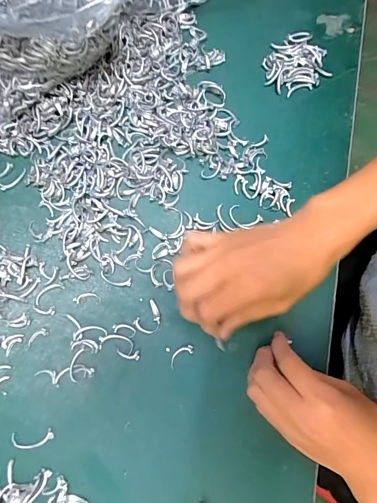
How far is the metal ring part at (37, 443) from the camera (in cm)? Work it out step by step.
Edges: (11, 442), (54, 436)
Physical size ≈ 3.6 cm
Apparent size = √((54 - 11)² + (442 - 436)²) = 43 px
Focal length ≈ 360 px
Distance = focal length · physical size / apparent size = 360 · 3.6 / 43 = 30.1 cm
